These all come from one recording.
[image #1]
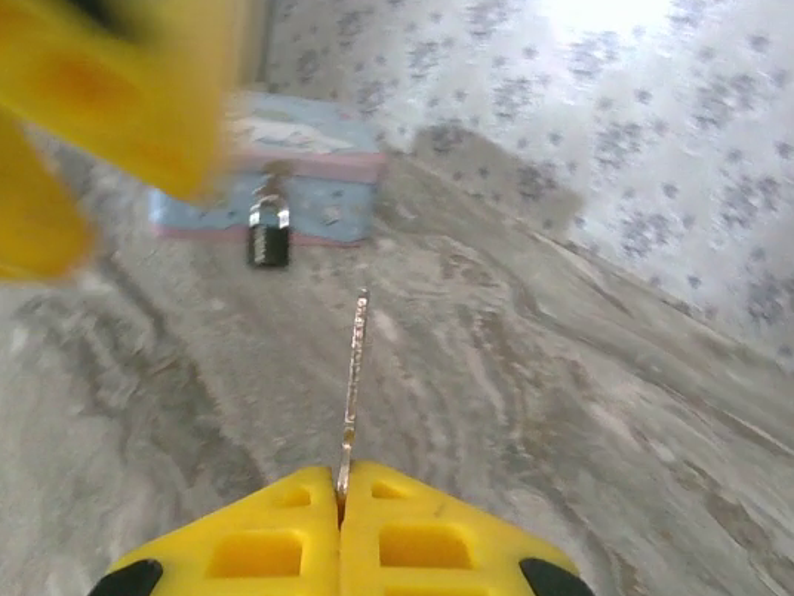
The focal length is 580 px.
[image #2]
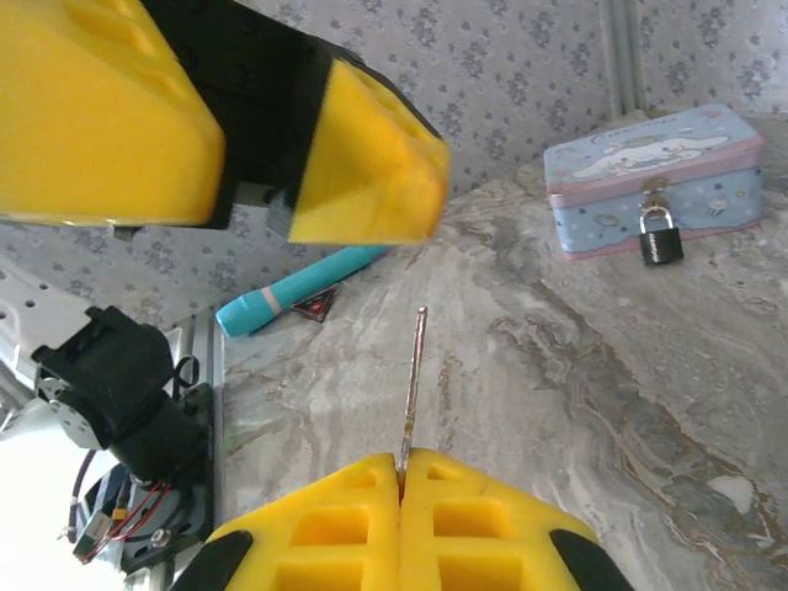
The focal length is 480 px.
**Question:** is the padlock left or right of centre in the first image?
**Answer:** left

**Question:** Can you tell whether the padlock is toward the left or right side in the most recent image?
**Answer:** right

